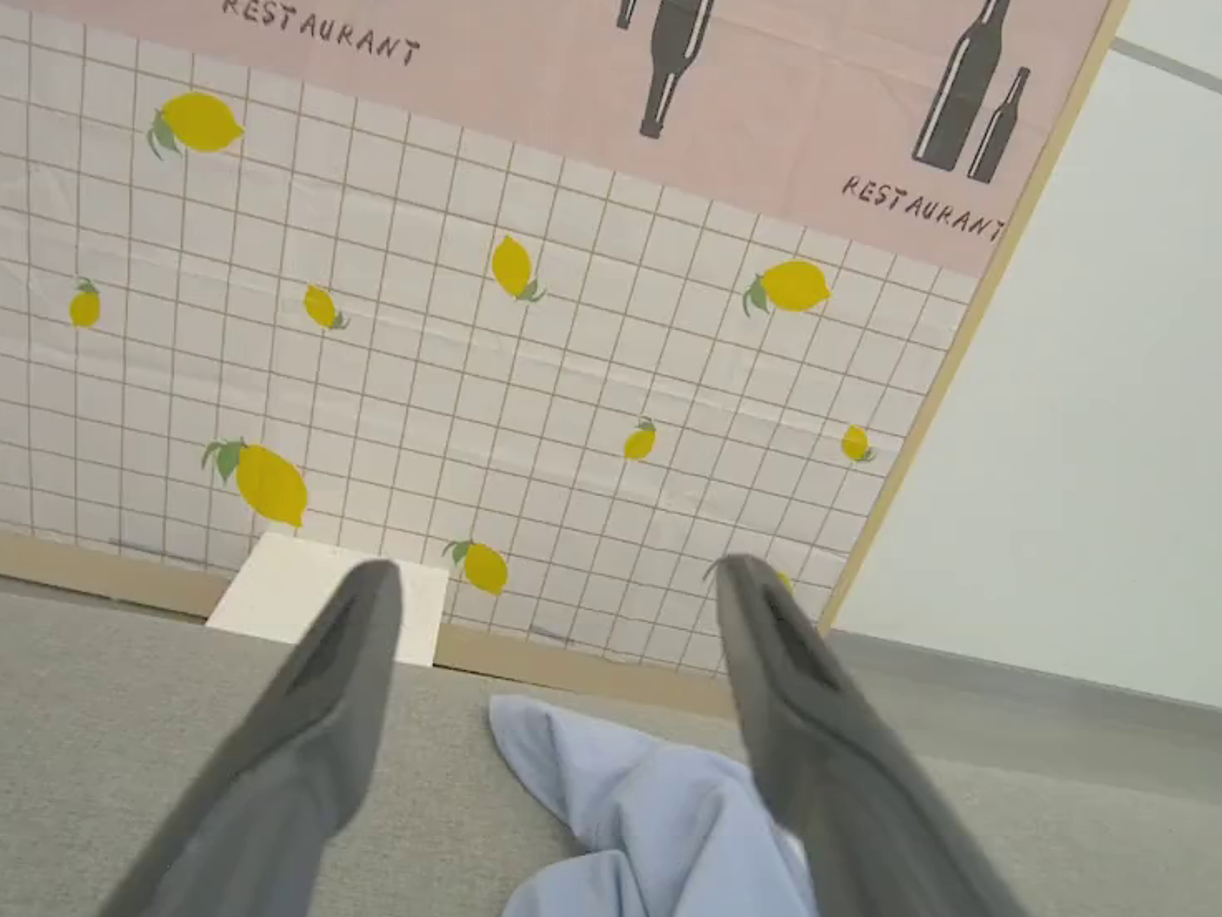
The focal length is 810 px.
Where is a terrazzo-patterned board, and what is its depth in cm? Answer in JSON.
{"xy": [271, 305], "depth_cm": 82.8}
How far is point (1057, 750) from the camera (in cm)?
122.3
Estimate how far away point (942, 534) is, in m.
1.187
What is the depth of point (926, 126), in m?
0.765
